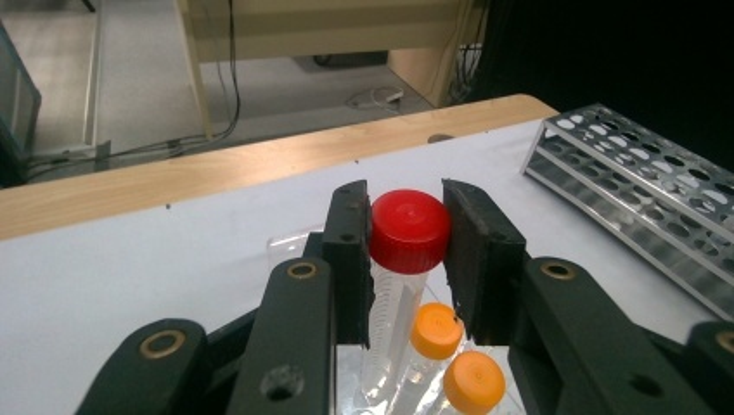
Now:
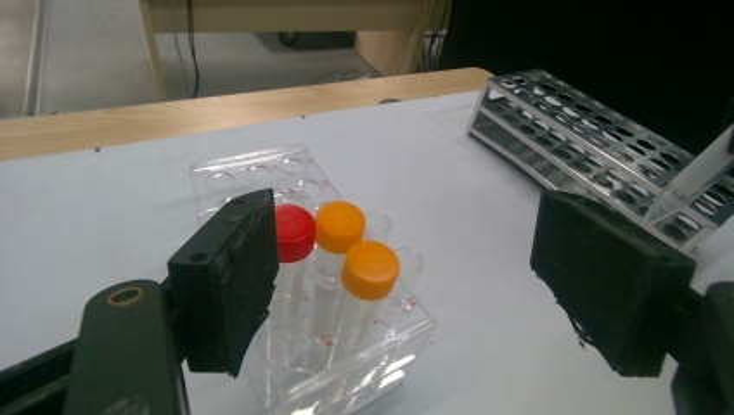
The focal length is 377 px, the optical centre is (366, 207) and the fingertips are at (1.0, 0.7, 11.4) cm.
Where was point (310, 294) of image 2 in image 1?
[400, 384]
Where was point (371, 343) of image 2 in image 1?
out of view
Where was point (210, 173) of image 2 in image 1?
[284, 246]
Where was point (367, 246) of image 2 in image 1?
[468, 357]
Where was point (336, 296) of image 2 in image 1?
[425, 392]
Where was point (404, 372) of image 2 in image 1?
out of view
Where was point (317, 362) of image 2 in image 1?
out of view
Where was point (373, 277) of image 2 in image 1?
[478, 394]
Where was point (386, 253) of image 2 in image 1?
[490, 366]
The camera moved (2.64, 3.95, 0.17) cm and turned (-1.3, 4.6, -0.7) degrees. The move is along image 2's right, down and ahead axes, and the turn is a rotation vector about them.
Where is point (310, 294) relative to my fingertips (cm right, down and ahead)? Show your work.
Same point in image 1: (400, 384)
Lens distortion: small
With the camera's turn undone = (400, 384) rotated by (1.3, -4.6, 0.7) degrees = (367, 373)
Parallax in y = 373 - 294 = 79 px
Pixels from centre = 373 - 207 = 166 px
Depth = (focal length × move down - pixels from centre × move ahead) / parallax = (377 × 3.95 - 166 × 0.17) / 79 = (1489.15 - 28.22) / 79 = 1460.93 / 79 = 18.5 cm
Right of the camera = (x - centre x) × depth / focal length = (310 - 366) × 18.5 / 377 = -2.7 cm
Down from the camera = (y - centre y) × depth / focal length = (294 - 207) × 18.5 / 377 = 4.3 cm
From the fingertips = (right, down, depth) - fingertips = (-2.7, 4.3, 18.5) - (1.0, 0.7, 11.4) = (-3.7, 3.6, 7.1) cm
Between the fingers? no
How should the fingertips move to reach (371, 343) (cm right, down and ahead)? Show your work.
Same point in image 1: out of view, so can't triangulate
Depth ≈ 17.2 cm
Right of the camera = (x - centre x) × depth / focal length = (371 - 366) × 17.2 / 377 = 0.2 cm
Down from the camera = (y - centre y) × depth / focal length = (343 - 207) × 17.2 / 377 = 6.2 cm
From the fingertips = (right, down, depth) - fingertips = (0.2, 6.2, 17.2) - (1.0, 0.7, 11.4) = (-0.8, 5.5, 5.8) cm
Between the fingers? no
